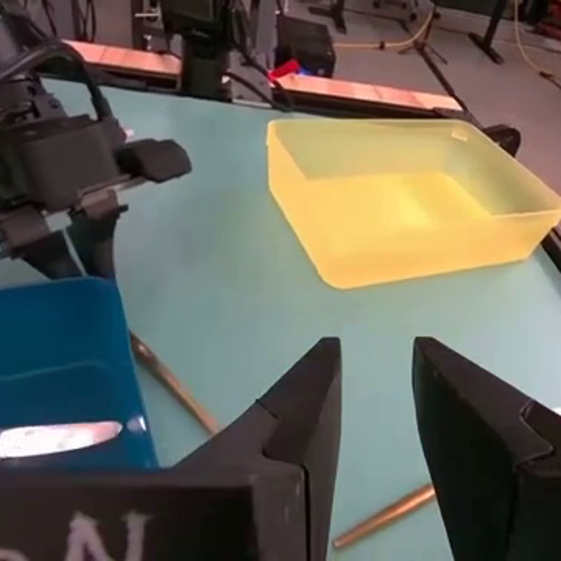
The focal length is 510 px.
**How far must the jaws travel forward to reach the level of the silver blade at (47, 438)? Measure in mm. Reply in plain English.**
Depth-wise, along the approach, the silver blade at (47, 438) lies in front of the fingers by 131 millimeters.

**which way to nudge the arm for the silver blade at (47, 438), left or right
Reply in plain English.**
To reach the silver blade at (47, 438), the hand has to go left.

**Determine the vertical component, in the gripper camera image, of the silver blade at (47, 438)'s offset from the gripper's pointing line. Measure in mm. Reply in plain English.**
In the wrist view, the vertical jog that puts the tool tip in line with the silver blade at (47, 438) is 125 millimeters down.

